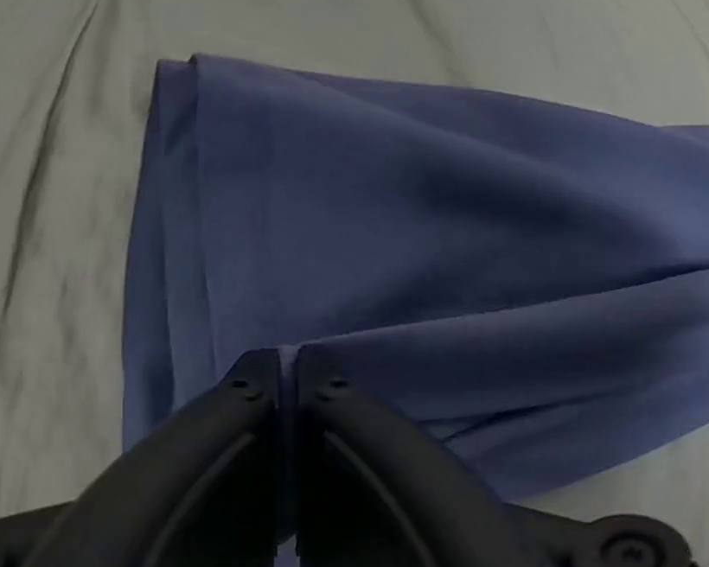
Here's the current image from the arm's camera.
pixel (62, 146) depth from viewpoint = 0.144 m
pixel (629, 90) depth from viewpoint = 0.267 m
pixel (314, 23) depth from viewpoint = 0.200 m
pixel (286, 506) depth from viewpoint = 0.100 m
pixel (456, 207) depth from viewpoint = 0.168 m
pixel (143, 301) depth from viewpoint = 0.137 m
